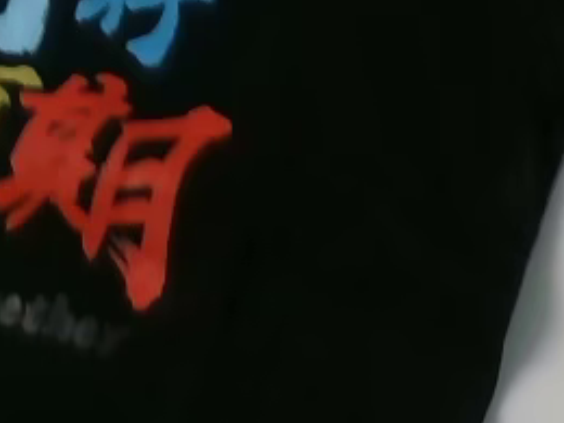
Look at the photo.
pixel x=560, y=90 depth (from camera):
40.7cm
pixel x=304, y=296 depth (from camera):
40.2cm
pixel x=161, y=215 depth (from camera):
41.9cm
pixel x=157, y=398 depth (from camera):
40.2cm
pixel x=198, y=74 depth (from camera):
43.4cm
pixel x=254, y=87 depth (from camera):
42.9cm
